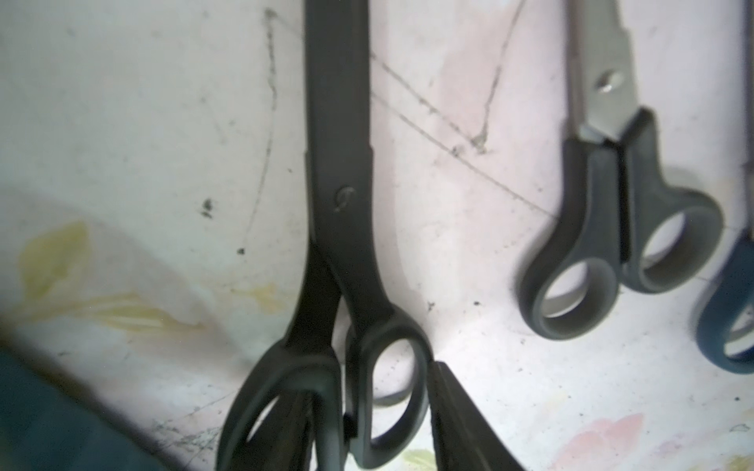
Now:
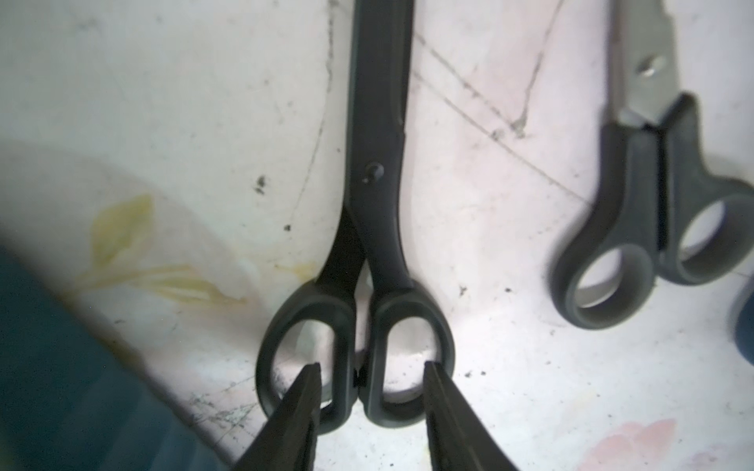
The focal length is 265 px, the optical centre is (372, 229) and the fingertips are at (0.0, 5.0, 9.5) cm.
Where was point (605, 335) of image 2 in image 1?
[573, 342]
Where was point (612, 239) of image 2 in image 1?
[576, 253]
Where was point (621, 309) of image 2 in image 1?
[587, 320]
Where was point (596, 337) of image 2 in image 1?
[565, 344]
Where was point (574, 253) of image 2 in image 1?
[539, 267]
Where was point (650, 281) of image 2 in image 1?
[614, 291]
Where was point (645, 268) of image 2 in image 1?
[608, 280]
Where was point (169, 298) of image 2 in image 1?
[118, 327]
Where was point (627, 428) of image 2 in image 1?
[598, 424]
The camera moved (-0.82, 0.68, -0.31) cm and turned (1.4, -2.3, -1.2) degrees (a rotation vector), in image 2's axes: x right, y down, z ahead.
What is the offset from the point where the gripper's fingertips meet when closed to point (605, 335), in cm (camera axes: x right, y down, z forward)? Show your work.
In image 1: (573, 342)
Lens distortion: small
Corrected for the turn = (573, 342) rotated by (-1.4, 2.3, 1.2) degrees = (590, 358)
Shift in y = 358 - 335 = 23 px
Pixels from centre = 358 - 229 = 129 px
Depth = (focal length × move down - pixels from centre × move ahead) / shift = (265 × 0.68 - 129 × (-0.31)) / 23 = (180.2 - (-39.99)) / 23 = 220.19 / 23 = 9.6 cm
Right of the camera ≈ 8.5 cm
Down from the camera ≈ 3.6 cm
Offset = (right, down, depth) - fingertips = (8.5, 3.6, 9.6) - (0.0, 5.0, 9.5) = (8.5, -1.4, 0.1) cm
Would the fingertips close on that exact spot? no
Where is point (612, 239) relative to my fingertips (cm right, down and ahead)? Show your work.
In image 1: (576, 253)
Lens distortion: small
Corrected for the turn = (576, 253) rotated by (-1.4, 2.3, 1.2) degrees = (593, 265)
Shift in y = 265 - 239 = 26 px
Pixels from centre = 265 - 229 = 36 px
Depth = (focal length × move down - pixels from centre × move ahead) / shift = (265 × 0.68 - 36 × (-0.31)) / 26 = (180.2 - (-11.16)) / 26 = 191.36 / 26 = 7.4 cm
Right of the camera = (x - centre x) × depth / focal length = (612 - 372) × 7.4 / 265 = 6.7 cm
Down from the camera = (y - centre y) × depth / focal length = (239 - 229) × 7.4 / 265 = 0.3 cm
Offset = (right, down, depth) - fingertips = (6.7, 0.3, 7.4) - (0.0, 5.0, 9.5) = (6.7, -4.7, -2.1) cm
Would the fingertips close on that exact spot? no
